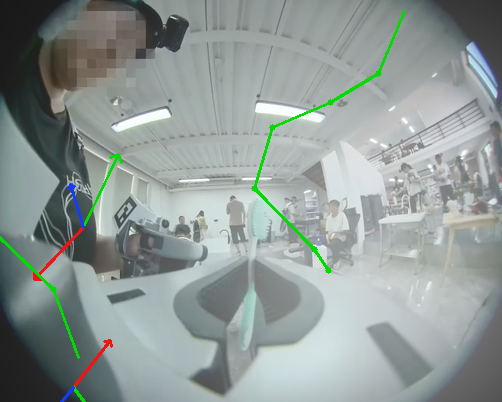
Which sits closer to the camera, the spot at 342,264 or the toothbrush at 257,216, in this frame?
Of the spot at 342,264 and the toothbrush at 257,216, the lower depth value goes to the toothbrush at 257,216.
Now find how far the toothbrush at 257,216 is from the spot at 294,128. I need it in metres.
Measured point to point, the spot at 294,128 and the toothbrush at 257,216 are 2.80m apart.
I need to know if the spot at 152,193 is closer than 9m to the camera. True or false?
true
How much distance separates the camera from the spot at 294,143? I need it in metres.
By my estimate, the spot at 294,143 is 2.56m from the camera.
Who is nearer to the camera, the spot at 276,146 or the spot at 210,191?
Out of the spot at 276,146 and the spot at 210,191, closest to the camera is the spot at 276,146.
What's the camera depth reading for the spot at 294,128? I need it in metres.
The estimated depth of the spot at 294,128 from the camera is 2.25m.
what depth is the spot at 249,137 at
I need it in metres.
Measured from the camera, the spot at 249,137 is 2.42m away.
